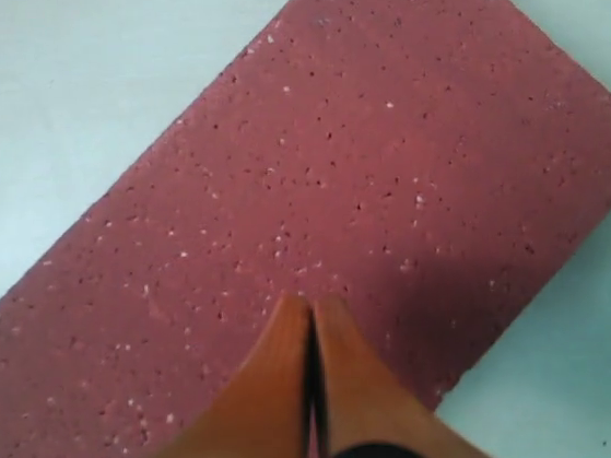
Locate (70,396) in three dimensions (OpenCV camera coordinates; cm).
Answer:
(-7.5, 5.3, 17.7)

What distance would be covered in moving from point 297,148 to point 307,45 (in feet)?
0.113

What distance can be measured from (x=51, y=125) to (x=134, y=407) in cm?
12.0

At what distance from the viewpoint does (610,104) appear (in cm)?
17.7

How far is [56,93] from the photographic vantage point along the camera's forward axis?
0.221 metres

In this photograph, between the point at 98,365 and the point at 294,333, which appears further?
the point at 98,365

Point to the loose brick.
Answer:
(374, 177)

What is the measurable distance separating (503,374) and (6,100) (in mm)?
234

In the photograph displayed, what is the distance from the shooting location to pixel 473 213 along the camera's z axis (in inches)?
6.98

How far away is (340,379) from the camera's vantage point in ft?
0.274

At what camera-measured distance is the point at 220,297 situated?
177 mm

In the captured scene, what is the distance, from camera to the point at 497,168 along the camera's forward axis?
0.177m

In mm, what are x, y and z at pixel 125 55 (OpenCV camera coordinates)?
(-75, -73, 222)

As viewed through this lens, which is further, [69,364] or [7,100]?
[7,100]

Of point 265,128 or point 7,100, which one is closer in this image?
point 265,128

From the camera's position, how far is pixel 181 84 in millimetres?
223

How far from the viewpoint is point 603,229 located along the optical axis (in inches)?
8.94

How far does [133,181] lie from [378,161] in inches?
3.19
